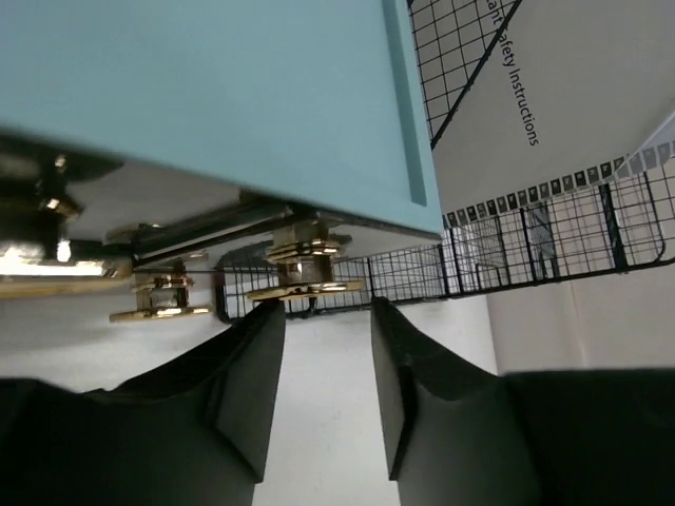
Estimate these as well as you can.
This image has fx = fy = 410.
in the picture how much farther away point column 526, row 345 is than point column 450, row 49 44 centimetres
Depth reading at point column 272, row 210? 9 centimetres
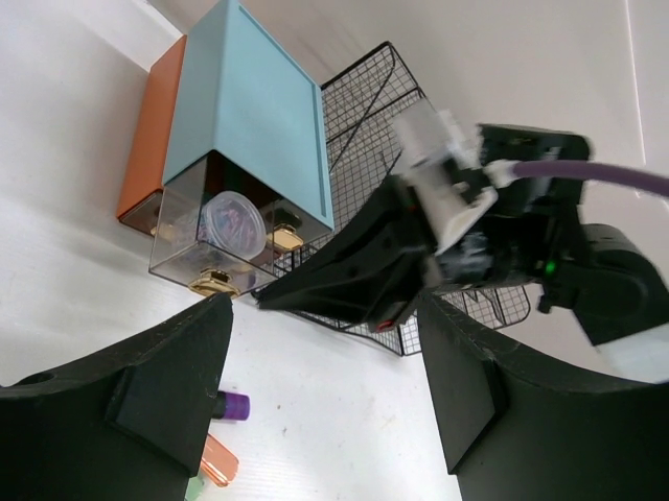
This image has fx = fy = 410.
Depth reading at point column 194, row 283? 31 centimetres
